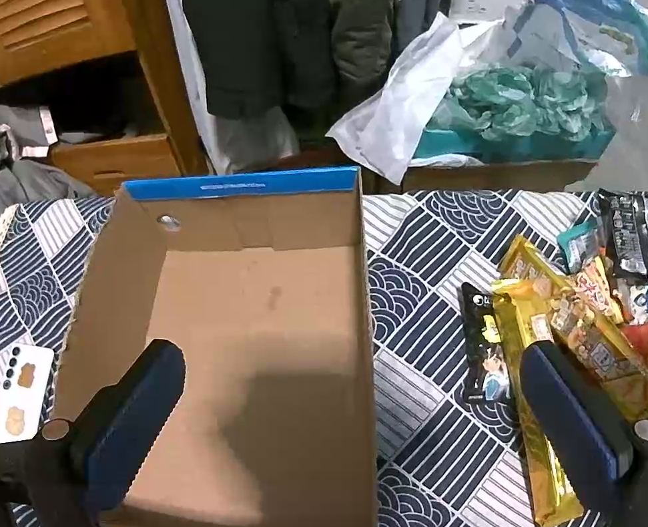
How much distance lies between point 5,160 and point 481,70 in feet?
3.197

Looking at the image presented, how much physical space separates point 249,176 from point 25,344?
1.114 feet

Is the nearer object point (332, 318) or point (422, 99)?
point (332, 318)

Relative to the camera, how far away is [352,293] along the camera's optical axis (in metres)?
0.388

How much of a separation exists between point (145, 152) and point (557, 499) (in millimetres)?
884

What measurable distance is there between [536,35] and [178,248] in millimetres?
573

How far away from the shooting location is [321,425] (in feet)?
1.067

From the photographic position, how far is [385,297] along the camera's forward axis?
377mm

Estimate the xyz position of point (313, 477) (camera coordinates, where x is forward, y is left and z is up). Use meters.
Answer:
(0.302, 0.010, -0.175)

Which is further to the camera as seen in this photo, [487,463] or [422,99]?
[422,99]

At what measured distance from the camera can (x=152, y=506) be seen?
0.290m

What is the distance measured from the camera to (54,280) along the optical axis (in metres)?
0.428

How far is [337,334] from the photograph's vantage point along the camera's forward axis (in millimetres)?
369

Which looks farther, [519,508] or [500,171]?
[500,171]

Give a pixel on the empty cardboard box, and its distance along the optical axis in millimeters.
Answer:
(245, 342), 371 millimeters

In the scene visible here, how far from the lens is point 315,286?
395mm

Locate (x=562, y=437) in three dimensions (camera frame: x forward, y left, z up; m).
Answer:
(0.077, -0.053, -0.042)

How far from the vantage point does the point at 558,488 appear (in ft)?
0.788
